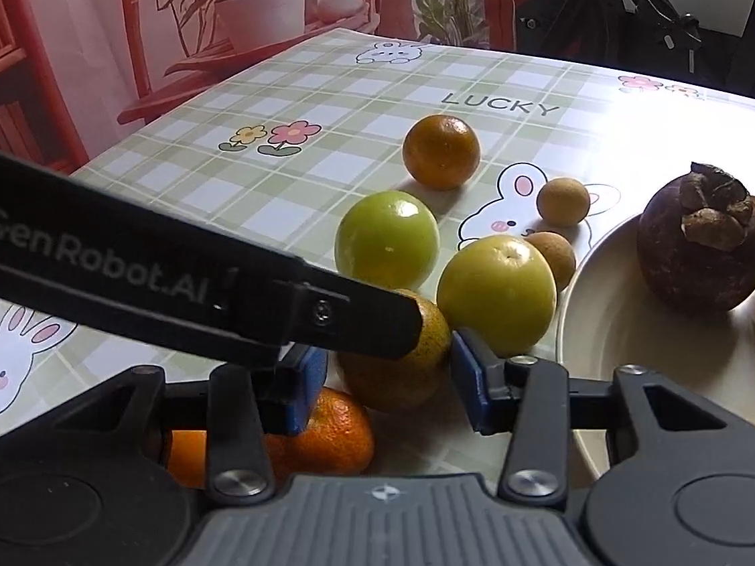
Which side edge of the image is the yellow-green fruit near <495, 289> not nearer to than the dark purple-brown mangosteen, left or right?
right

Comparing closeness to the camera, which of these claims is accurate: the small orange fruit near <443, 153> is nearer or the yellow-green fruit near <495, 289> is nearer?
the yellow-green fruit is nearer

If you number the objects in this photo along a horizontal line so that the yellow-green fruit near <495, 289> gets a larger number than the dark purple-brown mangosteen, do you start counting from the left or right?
right

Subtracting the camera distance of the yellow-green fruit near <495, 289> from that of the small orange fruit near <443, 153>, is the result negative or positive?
positive

